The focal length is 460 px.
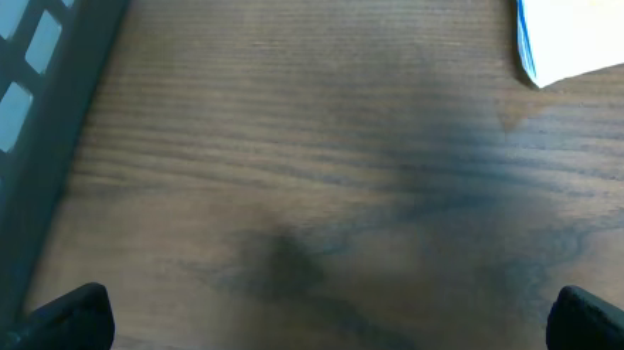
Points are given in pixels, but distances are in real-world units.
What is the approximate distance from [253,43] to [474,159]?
12.5 centimetres

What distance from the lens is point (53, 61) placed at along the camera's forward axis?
19.5 centimetres

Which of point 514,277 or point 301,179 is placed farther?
point 301,179

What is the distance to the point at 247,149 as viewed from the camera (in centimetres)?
21.3

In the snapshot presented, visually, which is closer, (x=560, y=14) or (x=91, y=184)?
(x=560, y=14)

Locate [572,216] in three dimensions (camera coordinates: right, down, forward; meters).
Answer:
(0.101, 0.016, 0.176)

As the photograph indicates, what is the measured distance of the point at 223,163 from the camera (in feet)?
0.695

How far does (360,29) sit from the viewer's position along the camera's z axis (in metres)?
0.227

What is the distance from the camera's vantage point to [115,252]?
0.205m

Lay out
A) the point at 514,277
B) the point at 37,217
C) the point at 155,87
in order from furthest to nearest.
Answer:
1. the point at 155,87
2. the point at 37,217
3. the point at 514,277

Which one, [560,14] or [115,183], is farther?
[115,183]

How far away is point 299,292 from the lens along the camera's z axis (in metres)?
0.185

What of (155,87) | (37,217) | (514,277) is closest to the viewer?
(514,277)

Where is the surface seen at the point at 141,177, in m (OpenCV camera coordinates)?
(-0.079, 0.001, 0.217)

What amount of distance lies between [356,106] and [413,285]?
83 mm

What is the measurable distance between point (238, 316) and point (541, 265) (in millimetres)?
118

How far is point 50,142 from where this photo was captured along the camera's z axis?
20.2cm

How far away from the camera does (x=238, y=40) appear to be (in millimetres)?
238

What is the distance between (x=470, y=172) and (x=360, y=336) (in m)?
0.079

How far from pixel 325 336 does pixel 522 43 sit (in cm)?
14.5

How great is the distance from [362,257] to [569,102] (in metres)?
0.112

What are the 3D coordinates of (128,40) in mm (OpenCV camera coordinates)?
(-101, -74, 251)

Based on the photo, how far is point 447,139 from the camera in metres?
0.197
